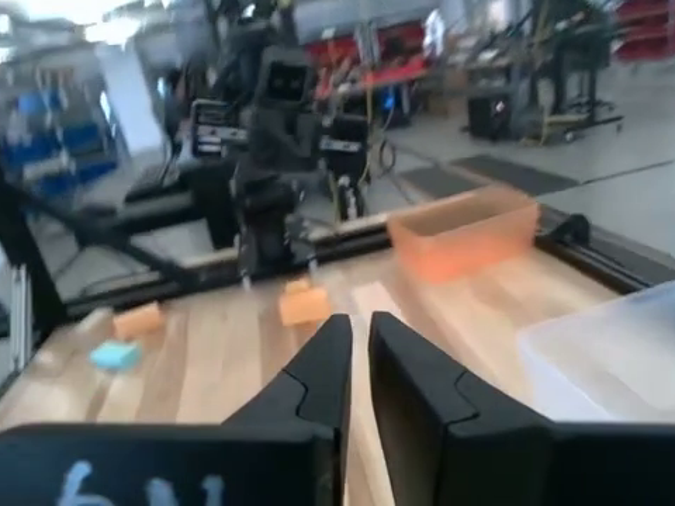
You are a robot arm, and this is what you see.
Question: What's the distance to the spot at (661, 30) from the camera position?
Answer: 4.485 m.

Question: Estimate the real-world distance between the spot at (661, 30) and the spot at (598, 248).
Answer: 5.203 m.

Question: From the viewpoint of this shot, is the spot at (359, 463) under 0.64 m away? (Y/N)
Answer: Y.

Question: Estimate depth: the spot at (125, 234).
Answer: 1.098 m.

